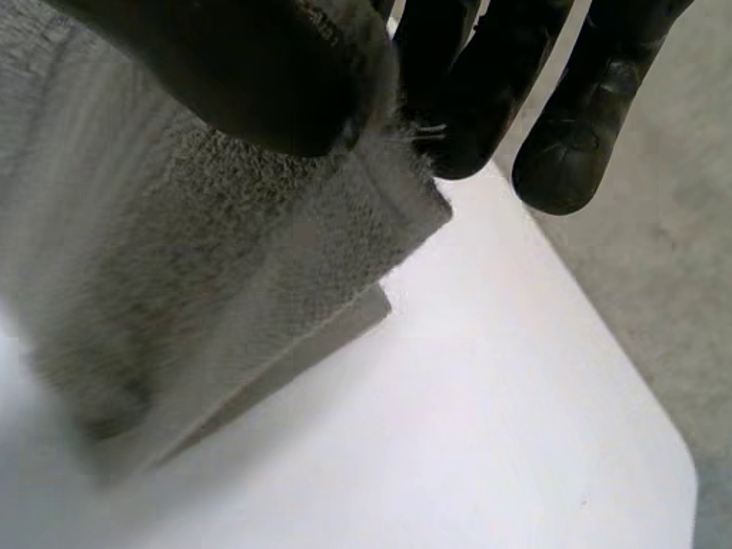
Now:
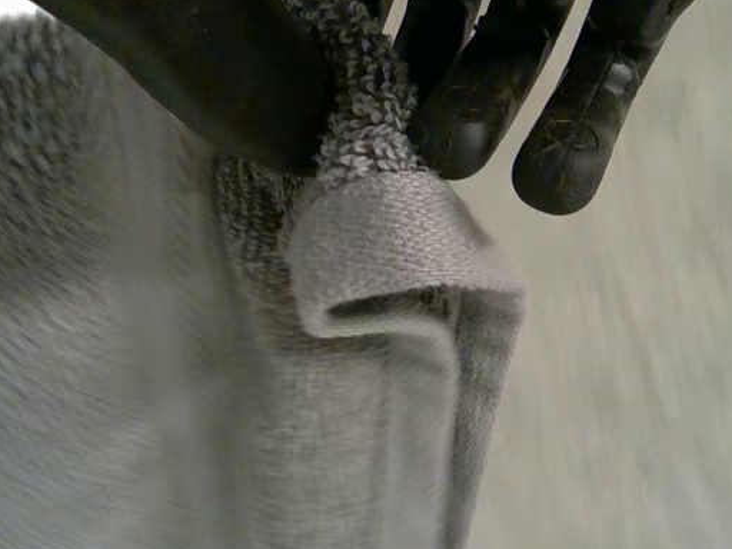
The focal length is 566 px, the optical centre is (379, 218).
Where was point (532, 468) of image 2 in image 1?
out of view
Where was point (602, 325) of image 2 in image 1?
out of view
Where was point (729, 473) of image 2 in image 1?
out of view
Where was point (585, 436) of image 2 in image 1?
out of view
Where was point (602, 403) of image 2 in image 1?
out of view
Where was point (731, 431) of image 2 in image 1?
out of view
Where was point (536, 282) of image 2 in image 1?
[715, 87]
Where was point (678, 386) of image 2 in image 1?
out of view
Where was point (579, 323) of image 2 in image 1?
out of view
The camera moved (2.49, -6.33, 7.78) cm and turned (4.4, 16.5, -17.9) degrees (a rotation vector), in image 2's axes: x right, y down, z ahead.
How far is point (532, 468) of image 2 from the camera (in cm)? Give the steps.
Match in image 1: out of view, so can't triangulate
Depth ≈ 54.6 cm
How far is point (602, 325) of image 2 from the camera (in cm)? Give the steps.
Match in image 1: out of view, so can't triangulate
Depth ≈ 52.7 cm
